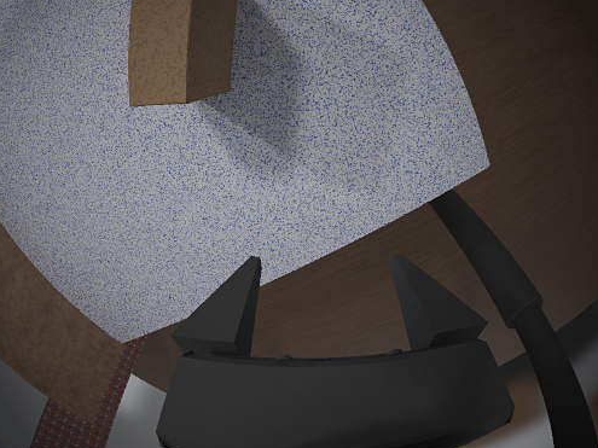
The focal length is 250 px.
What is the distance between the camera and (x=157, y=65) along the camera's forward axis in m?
0.10

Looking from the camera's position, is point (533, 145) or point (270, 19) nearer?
point (270, 19)

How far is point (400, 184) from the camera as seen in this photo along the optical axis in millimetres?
218

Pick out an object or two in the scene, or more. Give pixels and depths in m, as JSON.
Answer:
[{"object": "box", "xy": [180, 45], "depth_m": 0.095}]

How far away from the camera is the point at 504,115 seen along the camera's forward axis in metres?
0.88

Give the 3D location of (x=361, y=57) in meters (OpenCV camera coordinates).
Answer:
(0.047, -0.127, 0.160)

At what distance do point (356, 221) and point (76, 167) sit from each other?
0.33m

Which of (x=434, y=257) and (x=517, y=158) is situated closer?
(x=517, y=158)

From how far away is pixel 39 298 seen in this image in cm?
32.0

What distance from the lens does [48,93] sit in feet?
0.53

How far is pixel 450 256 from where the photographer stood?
1.38 metres

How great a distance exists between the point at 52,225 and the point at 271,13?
1.380ft

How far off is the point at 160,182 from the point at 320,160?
159 mm

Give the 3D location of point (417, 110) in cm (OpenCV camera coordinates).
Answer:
(9.8, -9.4, 17.9)

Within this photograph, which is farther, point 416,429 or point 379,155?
point 379,155

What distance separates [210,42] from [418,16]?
0.511ft

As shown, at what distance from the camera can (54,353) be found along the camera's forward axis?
299 mm

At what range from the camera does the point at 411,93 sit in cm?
17.2
